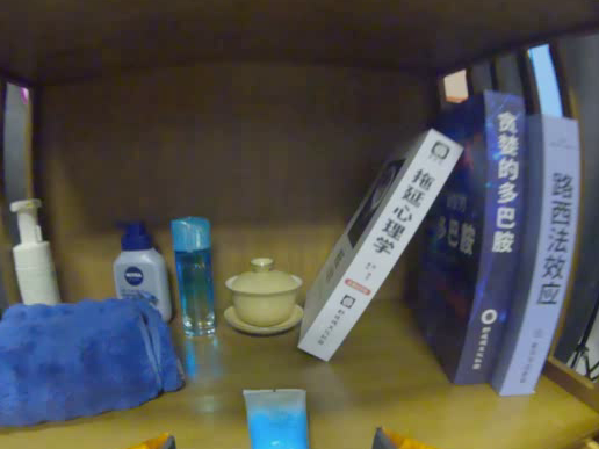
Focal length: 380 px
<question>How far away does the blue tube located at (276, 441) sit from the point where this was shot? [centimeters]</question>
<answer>It's roughly 17.0 centimeters from the lens.</answer>
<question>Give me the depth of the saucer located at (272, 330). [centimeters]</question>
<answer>About 37.4 centimeters.</answer>
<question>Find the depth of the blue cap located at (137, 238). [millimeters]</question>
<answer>Around 395 millimeters.</answer>
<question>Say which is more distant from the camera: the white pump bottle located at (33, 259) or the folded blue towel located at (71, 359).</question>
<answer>Looks like the white pump bottle.</answer>
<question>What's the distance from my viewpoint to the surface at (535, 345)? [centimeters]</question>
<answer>Estimated at 24.1 centimeters.</answer>
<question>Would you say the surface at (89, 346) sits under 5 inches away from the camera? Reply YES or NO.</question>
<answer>NO</answer>
